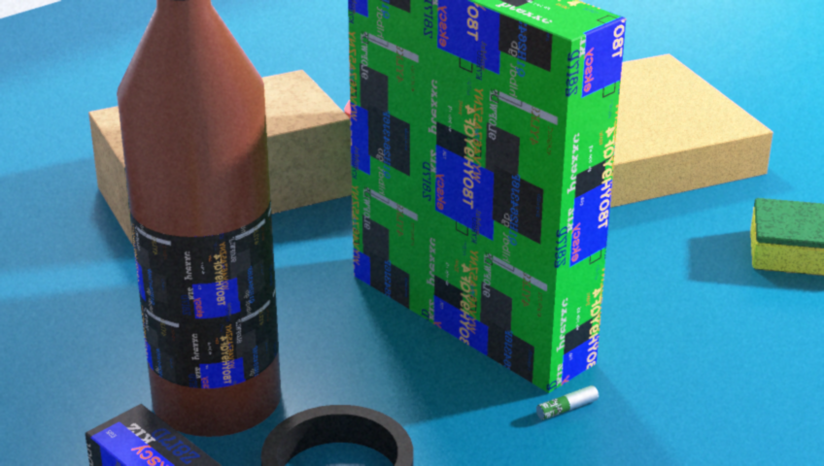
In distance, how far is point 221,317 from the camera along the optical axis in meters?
0.92

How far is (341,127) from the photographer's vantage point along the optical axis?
1.20 metres

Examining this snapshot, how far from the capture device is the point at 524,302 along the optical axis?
987 millimetres

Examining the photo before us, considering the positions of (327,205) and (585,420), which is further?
(327,205)

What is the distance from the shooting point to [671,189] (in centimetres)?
123.3

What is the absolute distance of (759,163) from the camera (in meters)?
1.26

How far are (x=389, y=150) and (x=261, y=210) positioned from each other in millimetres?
159

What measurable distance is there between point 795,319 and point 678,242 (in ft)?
0.42

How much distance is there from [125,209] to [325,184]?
166 millimetres

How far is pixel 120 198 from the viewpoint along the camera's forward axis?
116.8 centimetres

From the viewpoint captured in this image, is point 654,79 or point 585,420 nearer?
point 585,420

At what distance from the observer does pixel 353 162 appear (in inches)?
42.25

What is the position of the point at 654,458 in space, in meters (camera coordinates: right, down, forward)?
(0.157, 0.146, 0.946)

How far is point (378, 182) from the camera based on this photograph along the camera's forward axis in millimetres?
1059

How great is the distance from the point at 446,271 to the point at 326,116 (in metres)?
0.22

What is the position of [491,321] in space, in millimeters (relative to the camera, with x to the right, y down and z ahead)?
(55, 62, 1021)

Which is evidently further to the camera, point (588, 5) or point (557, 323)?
point (557, 323)
